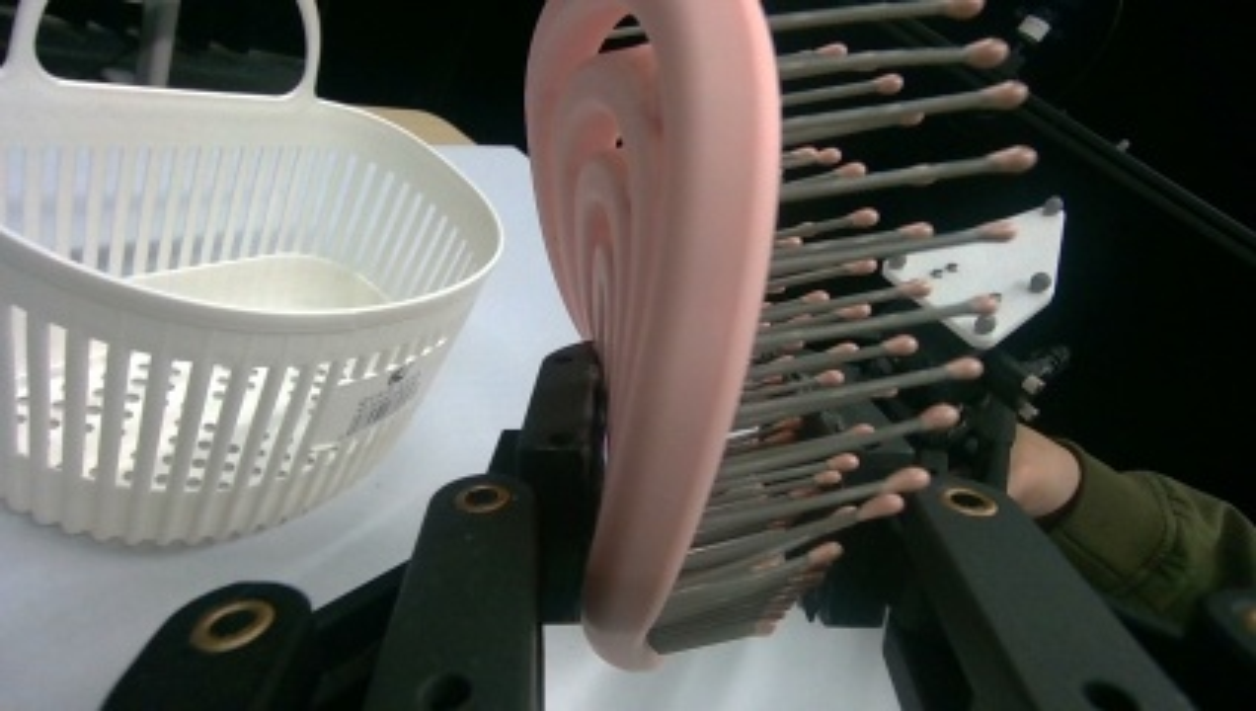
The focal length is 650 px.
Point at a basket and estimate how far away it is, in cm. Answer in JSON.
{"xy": [250, 244], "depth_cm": 26.4}
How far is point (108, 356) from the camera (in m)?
0.14
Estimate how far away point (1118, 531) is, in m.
0.29
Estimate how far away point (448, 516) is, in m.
0.07
